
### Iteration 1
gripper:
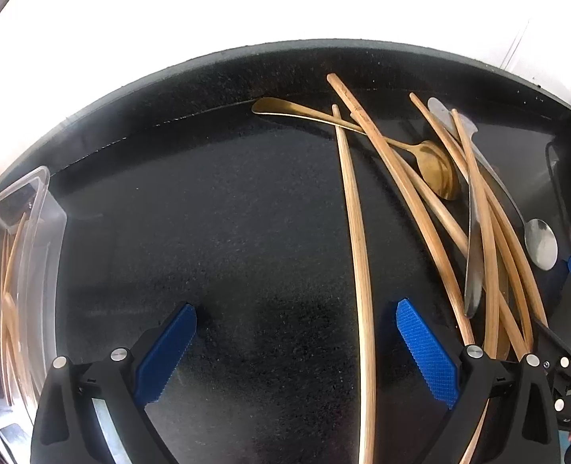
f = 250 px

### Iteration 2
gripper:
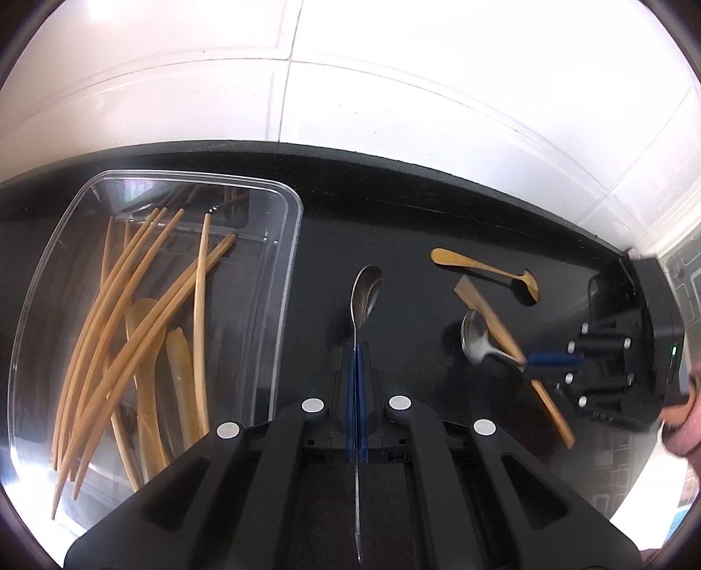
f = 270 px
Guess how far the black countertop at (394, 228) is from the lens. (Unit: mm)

266

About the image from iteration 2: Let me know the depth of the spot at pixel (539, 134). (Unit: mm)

199

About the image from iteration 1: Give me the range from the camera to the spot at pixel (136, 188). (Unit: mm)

148

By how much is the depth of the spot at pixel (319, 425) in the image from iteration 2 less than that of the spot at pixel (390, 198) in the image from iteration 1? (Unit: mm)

61

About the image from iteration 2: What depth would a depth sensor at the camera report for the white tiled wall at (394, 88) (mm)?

175

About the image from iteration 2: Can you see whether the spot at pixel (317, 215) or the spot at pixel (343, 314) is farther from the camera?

spot at pixel (317, 215)

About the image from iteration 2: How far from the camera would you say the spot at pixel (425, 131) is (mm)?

215

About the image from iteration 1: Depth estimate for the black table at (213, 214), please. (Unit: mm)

137

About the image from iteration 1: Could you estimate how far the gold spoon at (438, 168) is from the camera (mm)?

128

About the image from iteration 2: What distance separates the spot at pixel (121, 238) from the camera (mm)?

178

